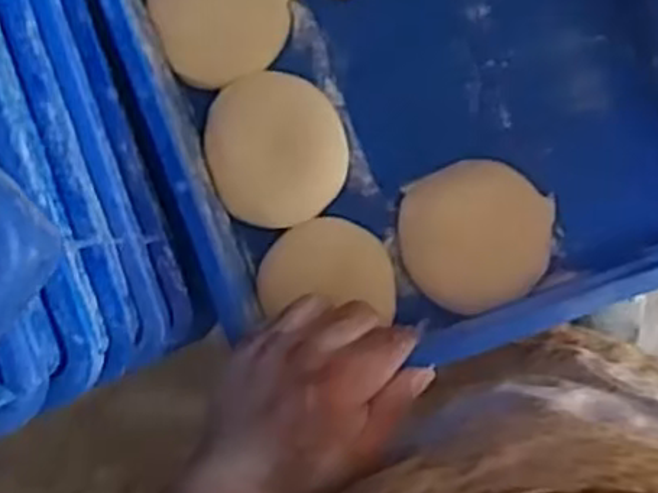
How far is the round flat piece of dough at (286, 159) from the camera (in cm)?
57.6
